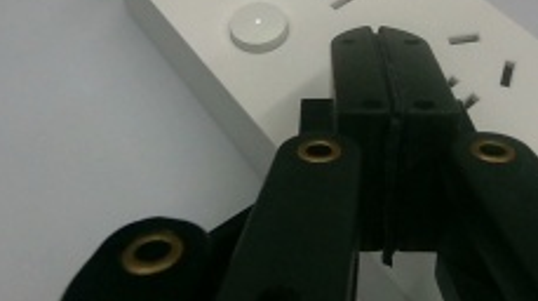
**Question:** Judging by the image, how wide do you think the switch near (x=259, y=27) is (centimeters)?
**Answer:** 1.4 cm.

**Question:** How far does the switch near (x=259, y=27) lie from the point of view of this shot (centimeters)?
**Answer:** 12.5 cm.

